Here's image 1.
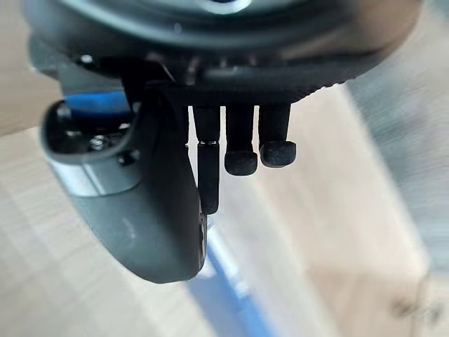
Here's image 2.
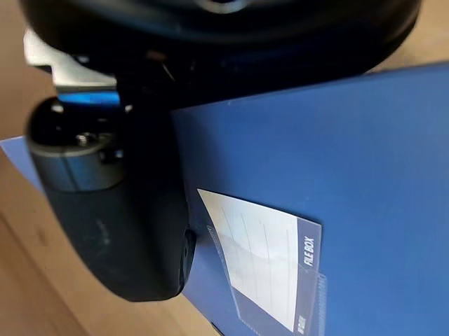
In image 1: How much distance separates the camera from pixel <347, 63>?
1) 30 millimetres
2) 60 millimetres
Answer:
2
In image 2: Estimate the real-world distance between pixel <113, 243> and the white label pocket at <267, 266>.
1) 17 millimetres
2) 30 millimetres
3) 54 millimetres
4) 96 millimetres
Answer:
3
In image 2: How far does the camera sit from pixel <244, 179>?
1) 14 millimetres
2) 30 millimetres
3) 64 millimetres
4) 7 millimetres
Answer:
3
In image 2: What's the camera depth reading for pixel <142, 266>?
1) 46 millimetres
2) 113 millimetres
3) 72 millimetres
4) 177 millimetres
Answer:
3
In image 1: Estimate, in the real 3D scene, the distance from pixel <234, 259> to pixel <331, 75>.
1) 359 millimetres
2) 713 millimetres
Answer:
1
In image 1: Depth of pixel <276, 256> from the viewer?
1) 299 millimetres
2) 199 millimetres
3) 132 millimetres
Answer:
1
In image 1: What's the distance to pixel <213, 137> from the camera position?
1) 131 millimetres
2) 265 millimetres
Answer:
1
